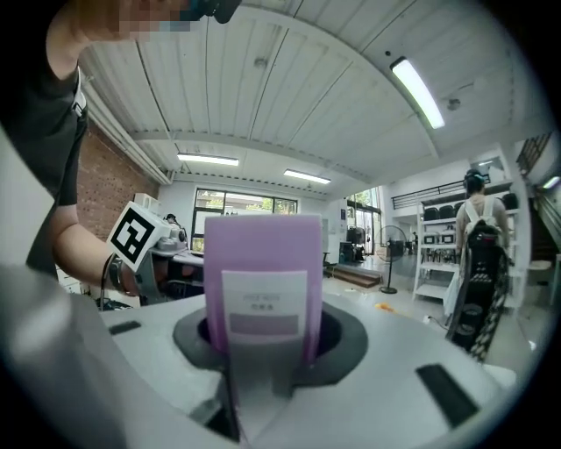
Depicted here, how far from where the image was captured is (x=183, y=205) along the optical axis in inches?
138.54

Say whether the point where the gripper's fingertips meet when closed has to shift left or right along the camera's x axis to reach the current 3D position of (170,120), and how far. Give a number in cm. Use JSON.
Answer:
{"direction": "left", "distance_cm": 165.5}

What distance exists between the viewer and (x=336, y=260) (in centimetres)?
432.8

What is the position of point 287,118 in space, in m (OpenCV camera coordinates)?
(0.230, -1.608, 1.694)

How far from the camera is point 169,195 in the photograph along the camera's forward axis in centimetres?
334.7

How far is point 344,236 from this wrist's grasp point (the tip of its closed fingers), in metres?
5.57

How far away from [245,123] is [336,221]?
14.218ft

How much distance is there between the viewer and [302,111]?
153.1cm

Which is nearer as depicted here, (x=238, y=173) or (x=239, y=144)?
(x=239, y=144)

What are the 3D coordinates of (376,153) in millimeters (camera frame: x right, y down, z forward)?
(2139, -1474, 2123)

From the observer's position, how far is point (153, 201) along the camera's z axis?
261.0 cm

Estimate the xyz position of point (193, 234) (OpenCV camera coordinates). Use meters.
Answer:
(-2.440, 0.315, 3.704)

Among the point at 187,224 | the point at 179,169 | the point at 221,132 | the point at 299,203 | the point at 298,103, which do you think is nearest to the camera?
the point at 298,103

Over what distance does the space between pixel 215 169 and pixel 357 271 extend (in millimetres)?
4831

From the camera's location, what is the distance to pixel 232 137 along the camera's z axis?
2.08m

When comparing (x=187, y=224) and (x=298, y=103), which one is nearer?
(x=298, y=103)

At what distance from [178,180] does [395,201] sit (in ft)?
29.02

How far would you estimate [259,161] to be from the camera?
2.98m

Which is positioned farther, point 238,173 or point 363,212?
point 363,212

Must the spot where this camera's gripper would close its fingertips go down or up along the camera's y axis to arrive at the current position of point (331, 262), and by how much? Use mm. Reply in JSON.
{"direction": "down", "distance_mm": 1274}

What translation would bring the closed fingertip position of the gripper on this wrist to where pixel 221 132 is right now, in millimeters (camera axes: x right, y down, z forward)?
(-898, -1665, 1864)

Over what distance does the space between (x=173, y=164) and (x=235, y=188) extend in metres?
1.99

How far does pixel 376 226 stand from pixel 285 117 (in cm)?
604.1

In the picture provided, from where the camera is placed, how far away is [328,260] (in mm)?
4225

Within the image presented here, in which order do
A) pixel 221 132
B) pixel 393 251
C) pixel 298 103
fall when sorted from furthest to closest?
pixel 393 251
pixel 221 132
pixel 298 103

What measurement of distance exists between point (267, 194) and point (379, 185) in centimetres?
348.4

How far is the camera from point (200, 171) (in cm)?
341.1
